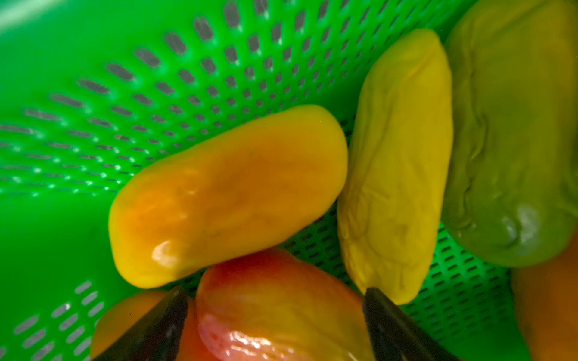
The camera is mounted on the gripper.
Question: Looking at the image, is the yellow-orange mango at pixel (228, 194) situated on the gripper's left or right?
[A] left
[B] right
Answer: A

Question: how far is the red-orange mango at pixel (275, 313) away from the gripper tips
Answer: 1.1 cm

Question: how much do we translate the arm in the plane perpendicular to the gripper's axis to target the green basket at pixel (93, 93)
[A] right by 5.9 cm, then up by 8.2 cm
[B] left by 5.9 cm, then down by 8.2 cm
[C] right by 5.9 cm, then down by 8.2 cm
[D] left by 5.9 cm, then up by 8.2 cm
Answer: D

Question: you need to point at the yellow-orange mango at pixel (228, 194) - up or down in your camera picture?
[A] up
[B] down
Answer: A

